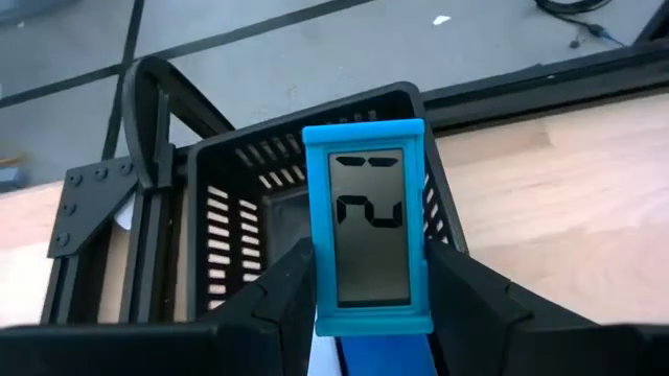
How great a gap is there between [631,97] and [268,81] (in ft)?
4.44

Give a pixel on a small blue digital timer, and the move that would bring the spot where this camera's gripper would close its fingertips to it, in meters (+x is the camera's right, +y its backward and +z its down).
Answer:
(366, 225), offset (-0.001, 0.008, -0.009)

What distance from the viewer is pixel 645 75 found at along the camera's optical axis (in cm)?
16.6

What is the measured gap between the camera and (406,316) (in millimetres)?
100

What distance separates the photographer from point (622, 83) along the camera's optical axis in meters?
0.17

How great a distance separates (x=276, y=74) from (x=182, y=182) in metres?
1.28

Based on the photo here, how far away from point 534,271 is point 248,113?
52.31 inches

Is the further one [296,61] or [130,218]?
[296,61]

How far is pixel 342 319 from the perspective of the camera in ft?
0.33

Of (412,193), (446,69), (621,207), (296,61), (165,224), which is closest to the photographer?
(412,193)

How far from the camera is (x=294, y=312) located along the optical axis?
0.07 metres

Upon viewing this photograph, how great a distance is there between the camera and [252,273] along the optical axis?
0.18 m

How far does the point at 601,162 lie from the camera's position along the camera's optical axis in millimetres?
168

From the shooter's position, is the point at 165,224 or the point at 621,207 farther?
the point at 165,224

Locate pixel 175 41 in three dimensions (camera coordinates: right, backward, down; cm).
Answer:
(-77.8, -161.2, -72.4)

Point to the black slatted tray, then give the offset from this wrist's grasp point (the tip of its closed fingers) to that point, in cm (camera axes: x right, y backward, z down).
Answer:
[225,198], offset (-6.8, -6.6, -1.5)

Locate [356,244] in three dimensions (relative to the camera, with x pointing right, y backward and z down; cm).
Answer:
(0.6, -10.2, 1.6)

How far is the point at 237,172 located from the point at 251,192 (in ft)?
0.05

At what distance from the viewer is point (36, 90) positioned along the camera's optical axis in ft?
5.72
